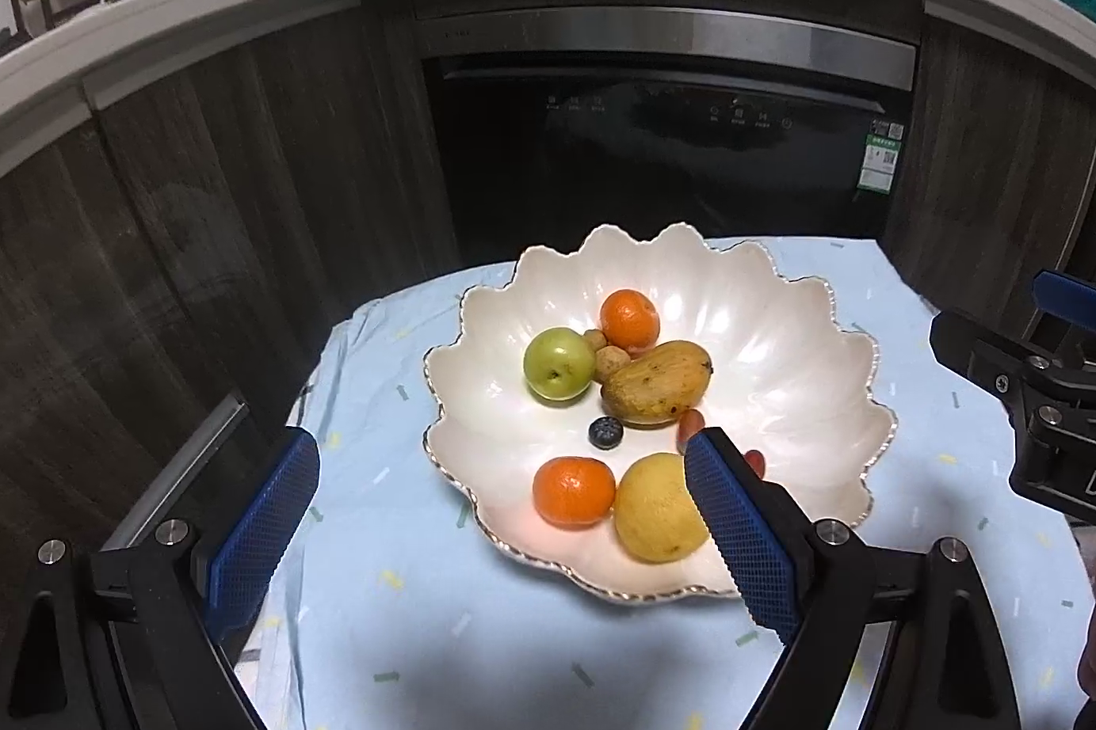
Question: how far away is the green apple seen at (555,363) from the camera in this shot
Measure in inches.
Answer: About 12.0 in.

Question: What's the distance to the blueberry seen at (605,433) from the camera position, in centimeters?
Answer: I'd say 29.0 cm.

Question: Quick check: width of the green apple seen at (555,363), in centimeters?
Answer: Somewhere near 4.8 cm.

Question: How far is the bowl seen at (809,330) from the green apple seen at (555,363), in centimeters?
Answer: 18.4 cm or so.

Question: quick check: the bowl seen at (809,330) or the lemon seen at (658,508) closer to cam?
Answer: The nearer one is the lemon.

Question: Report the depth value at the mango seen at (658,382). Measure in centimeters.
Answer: It's 28.8 cm away.

